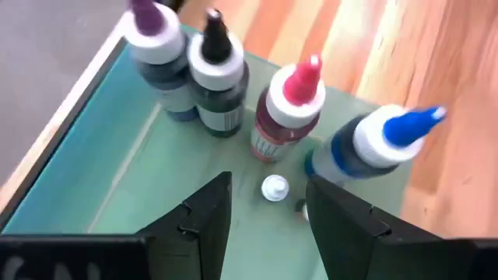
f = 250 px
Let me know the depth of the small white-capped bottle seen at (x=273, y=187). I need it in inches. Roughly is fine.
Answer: roughly 6 in
